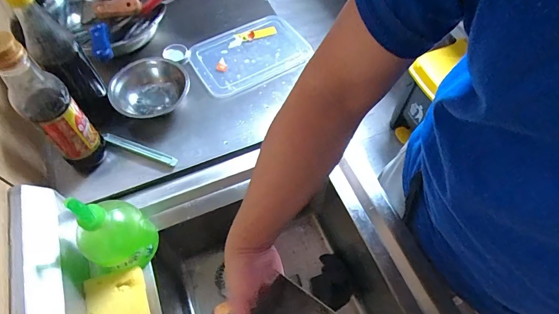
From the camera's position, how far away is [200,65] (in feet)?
2.18

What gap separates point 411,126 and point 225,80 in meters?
1.01

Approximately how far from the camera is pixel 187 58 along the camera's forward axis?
0.68 meters

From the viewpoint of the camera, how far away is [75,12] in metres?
0.68

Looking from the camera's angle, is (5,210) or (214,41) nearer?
(5,210)

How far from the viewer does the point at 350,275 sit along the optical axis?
67.2cm

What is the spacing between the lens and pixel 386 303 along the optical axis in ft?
2.14

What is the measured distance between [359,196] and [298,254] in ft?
0.68

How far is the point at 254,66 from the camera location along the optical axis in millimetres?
680

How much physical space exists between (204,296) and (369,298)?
12.20 inches

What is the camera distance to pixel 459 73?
367 mm

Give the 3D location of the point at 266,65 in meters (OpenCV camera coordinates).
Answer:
(-0.026, -0.182, 0.684)

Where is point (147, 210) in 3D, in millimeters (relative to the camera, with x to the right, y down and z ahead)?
(-211, 85, 554)

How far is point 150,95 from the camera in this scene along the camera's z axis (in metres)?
0.64

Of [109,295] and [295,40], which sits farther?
[295,40]

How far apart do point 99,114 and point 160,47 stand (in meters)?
0.31

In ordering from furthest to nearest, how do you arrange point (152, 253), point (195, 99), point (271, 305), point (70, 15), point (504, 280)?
point (70, 15), point (195, 99), point (152, 253), point (271, 305), point (504, 280)

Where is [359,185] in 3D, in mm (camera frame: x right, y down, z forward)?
(129, 46, 562)

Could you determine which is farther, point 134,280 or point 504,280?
point 134,280

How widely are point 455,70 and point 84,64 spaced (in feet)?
1.79

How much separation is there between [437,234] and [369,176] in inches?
41.32

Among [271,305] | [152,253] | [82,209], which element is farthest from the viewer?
[152,253]

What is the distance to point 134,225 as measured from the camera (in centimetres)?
47.3
